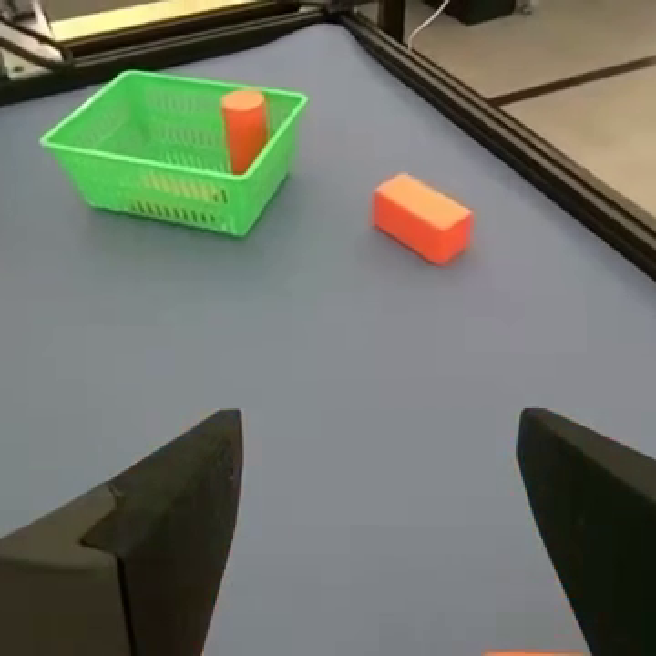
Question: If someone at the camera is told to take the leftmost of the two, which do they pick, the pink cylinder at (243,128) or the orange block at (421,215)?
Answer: The pink cylinder.

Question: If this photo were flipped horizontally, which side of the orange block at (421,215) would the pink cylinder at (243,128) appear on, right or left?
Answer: Right.

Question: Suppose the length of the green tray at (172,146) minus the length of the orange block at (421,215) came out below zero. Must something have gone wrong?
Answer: Yes.

